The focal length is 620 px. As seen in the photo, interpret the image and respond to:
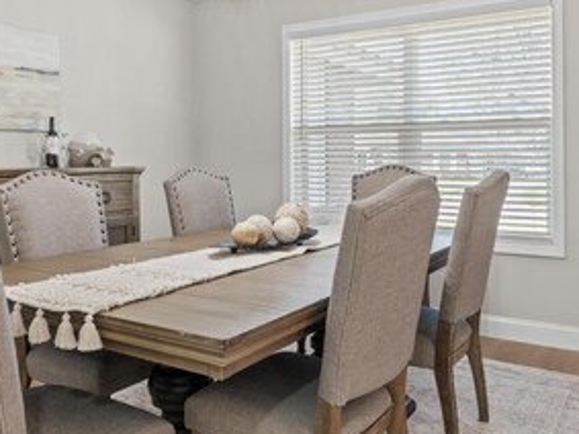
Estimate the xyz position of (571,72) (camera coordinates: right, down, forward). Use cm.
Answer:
(162, -84, 366)

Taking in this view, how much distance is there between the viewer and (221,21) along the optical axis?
484 cm

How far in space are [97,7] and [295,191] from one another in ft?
6.32

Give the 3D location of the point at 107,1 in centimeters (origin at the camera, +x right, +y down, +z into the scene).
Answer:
(-127, -151, 418)

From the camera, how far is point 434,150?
163 inches

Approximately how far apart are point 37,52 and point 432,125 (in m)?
2.55

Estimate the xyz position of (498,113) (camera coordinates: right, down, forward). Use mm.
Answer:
(1283, -651, 3923)

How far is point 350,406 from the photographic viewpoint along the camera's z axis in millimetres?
1685

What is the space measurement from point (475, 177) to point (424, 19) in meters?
1.08

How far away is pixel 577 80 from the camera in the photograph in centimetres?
365

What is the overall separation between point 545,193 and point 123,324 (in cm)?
306

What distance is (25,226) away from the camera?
2379 millimetres

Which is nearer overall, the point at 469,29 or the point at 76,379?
the point at 76,379

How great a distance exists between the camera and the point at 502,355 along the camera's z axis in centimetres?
365

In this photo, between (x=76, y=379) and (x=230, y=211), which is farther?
(x=230, y=211)

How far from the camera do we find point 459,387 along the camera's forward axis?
10.3 ft

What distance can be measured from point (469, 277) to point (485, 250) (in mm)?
191

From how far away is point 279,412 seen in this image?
164 centimetres

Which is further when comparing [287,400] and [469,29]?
[469,29]

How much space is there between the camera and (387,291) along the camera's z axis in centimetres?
162

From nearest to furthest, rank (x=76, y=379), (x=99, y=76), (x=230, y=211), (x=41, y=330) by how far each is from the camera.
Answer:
(x=41, y=330)
(x=76, y=379)
(x=230, y=211)
(x=99, y=76)

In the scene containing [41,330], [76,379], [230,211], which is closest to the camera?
[41,330]

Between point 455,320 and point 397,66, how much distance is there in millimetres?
2376
